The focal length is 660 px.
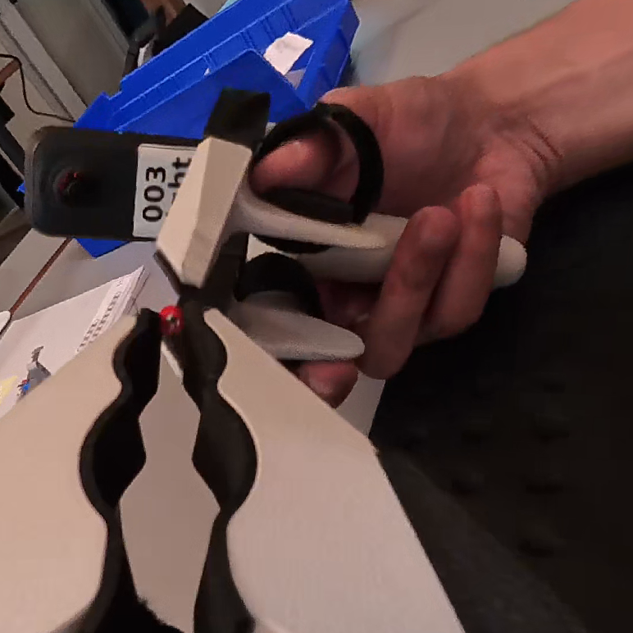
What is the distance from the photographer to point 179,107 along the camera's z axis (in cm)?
54.7

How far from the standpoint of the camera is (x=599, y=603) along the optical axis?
18.4 centimetres

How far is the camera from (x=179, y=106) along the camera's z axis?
0.545 metres

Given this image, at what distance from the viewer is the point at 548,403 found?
244 millimetres

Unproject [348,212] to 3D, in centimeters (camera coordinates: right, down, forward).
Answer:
(0.6, -2.9, 20.0)

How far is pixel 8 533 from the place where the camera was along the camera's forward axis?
0.074 meters

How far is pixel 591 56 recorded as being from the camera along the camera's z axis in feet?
0.949

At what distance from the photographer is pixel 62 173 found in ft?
0.887

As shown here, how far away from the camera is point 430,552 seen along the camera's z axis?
0.083 m

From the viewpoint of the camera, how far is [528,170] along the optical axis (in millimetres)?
286
